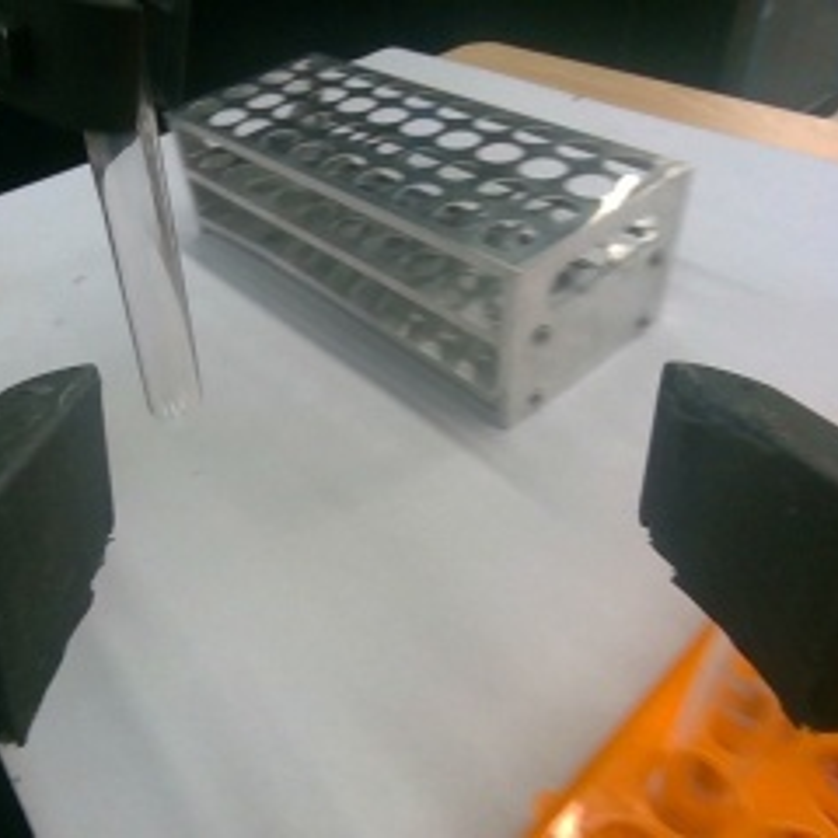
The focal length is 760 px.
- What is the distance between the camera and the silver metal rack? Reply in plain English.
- It's 28.1 cm away.
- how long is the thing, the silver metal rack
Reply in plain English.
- It's about 25.5 cm long.
